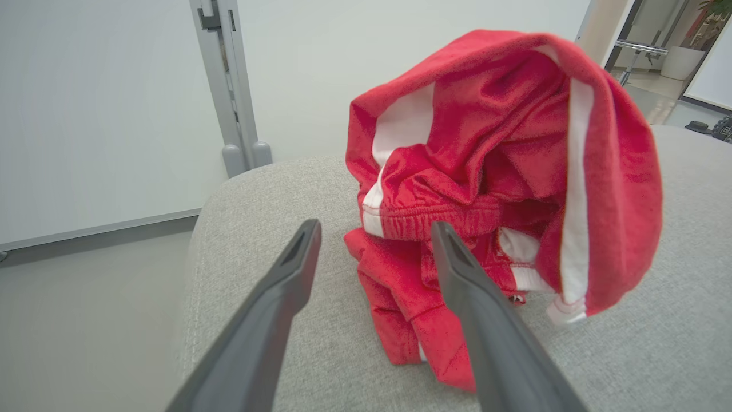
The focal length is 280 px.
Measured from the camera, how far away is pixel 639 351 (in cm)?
17.0

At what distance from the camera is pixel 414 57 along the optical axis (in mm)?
681

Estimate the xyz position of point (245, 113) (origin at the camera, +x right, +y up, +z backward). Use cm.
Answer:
(-26.7, 20.5, -61.9)

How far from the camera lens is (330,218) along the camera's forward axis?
266mm

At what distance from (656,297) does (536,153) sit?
0.197 m

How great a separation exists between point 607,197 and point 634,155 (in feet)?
0.122

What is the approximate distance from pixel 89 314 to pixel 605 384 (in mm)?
801

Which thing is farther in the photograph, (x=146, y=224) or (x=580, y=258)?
(x=146, y=224)

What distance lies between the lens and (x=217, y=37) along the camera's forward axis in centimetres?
52.2

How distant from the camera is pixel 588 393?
0.152 metres

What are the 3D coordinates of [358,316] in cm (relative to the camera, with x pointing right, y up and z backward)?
(-0.4, -7.4, -18.8)

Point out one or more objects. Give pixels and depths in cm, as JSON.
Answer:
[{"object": "clothing", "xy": [486, 172], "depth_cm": 13.3}]

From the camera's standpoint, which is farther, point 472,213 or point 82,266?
point 82,266

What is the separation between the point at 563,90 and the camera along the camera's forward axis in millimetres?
100

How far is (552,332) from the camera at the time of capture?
0.179 meters

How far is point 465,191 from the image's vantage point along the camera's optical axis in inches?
5.20

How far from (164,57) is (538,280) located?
670mm
